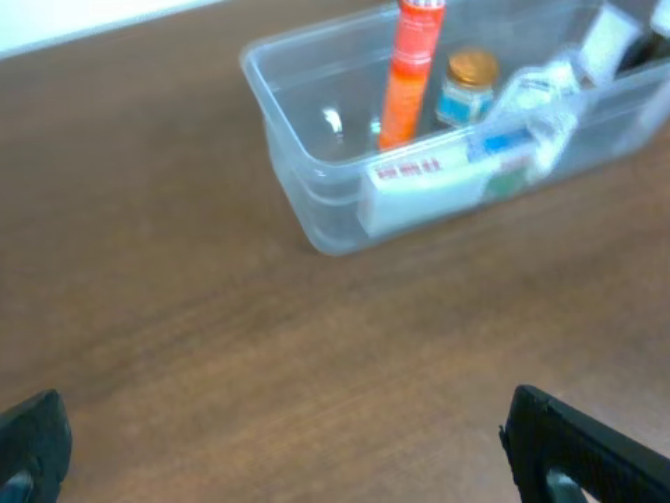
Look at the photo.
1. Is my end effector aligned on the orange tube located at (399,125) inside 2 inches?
no
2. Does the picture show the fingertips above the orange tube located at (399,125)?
no
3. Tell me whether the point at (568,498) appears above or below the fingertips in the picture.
below
